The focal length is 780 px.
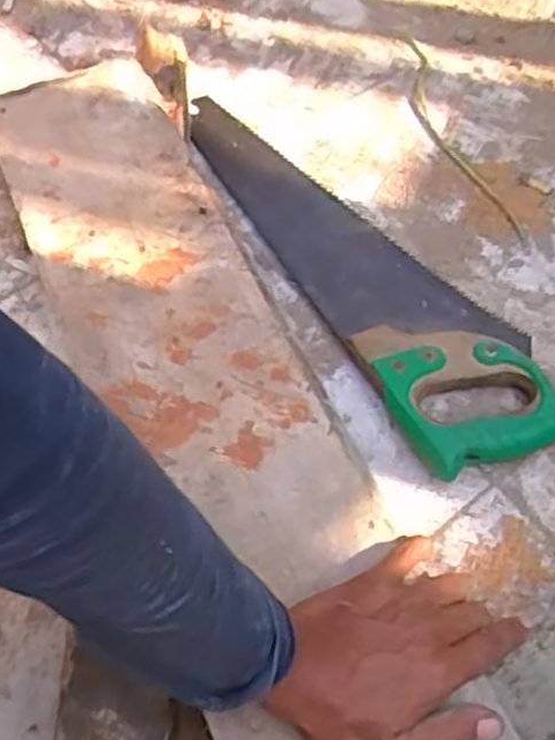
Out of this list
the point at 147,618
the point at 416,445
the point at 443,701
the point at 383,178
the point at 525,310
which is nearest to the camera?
the point at 147,618

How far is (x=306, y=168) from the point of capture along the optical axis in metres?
0.77

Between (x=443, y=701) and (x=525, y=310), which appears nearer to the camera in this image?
(x=443, y=701)

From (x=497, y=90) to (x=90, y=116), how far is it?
42.3cm

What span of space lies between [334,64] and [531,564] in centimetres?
58.0

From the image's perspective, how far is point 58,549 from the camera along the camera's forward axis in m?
0.29

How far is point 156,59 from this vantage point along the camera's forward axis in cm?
79.7

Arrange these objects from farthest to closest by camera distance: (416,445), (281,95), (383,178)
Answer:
(281,95), (383,178), (416,445)

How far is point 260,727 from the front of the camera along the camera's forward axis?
43.2 centimetres

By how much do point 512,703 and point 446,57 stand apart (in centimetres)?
67.2

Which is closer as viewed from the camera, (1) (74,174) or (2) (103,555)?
(2) (103,555)

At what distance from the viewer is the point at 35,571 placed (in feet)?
0.98

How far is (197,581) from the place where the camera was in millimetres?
339

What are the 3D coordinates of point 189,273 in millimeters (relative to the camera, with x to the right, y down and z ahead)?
(-69, -76, 610)

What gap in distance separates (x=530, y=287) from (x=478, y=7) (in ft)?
1.38

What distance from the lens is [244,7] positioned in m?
0.94

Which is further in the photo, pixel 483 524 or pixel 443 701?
pixel 483 524

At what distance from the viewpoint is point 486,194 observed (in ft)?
2.38

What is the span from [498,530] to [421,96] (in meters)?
0.48

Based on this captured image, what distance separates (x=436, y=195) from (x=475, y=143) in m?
0.09

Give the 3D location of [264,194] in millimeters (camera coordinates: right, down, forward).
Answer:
(-12, -167, 738)

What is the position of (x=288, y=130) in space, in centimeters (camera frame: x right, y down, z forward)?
(1.2, -25.0, 80.3)

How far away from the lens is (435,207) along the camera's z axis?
72.1 cm
